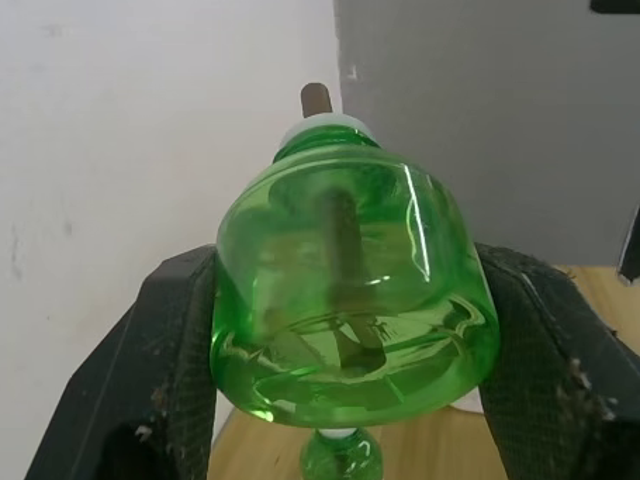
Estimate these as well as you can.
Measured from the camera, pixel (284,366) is 3.1in away.
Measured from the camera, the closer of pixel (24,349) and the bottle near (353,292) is the bottle near (353,292).
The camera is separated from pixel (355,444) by 10.7in.
